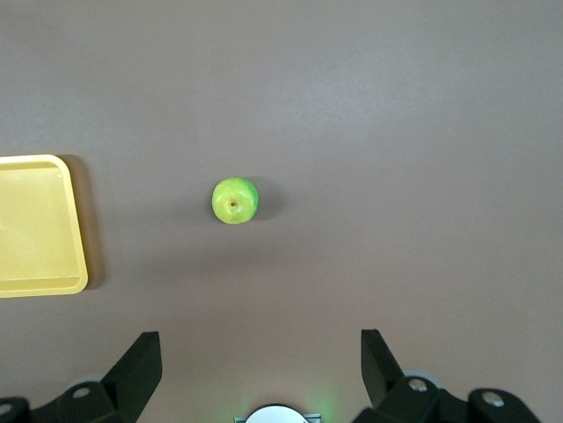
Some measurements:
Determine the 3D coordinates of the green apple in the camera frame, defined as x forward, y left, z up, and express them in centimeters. 57.0, 8.0, 3.1
